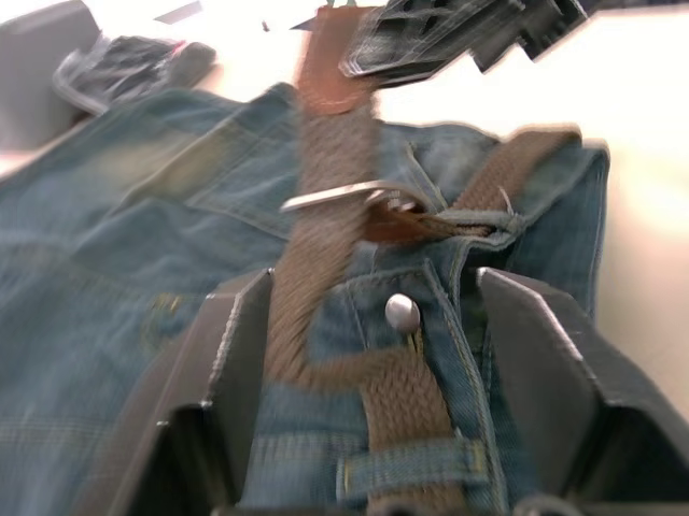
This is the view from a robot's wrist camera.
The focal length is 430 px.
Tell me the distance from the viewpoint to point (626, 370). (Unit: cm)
6.2 centimetres.
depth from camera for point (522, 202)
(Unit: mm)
I'd say 218 millimetres.
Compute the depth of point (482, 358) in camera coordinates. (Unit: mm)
Depth: 163 millimetres.
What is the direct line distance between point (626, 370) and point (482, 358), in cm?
They're about 10.5 centimetres apart.
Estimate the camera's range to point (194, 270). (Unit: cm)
It's 24.5 centimetres away.
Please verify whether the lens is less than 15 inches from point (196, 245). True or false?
True.
